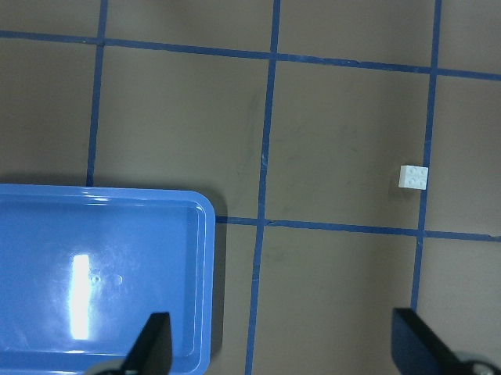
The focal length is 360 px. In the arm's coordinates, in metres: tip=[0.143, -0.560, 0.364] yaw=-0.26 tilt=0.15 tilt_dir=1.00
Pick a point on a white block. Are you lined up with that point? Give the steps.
White block: at (412, 176)
Where the gripper would land: (249, 236)
Offset right in the image ≈ 0.236 m
Offset up in the image ≈ 0.084 m
Image right, in the arm's axes = (cos(yaw), sin(yaw)) = (cos(-0.26), sin(-0.26)) = (0.966, -0.257)
Image up, in the arm's axes = (-sin(yaw), cos(yaw)) = (0.257, 0.966)
Move = offset right × image right + offset up × image up = 0.236 × (0.966, -0.257) + 0.084 × (0.257, 0.966) = (0.250, 0.020) m
Goal = tip + move = (0.143, -0.560) + (0.250, 0.020) = (0.393, -0.540) m
Distance to move = √(0.250² + 0.020²) = 0.251 m
Lined up (within 0.02 m)? 0.251 ≥ 0.02, so no
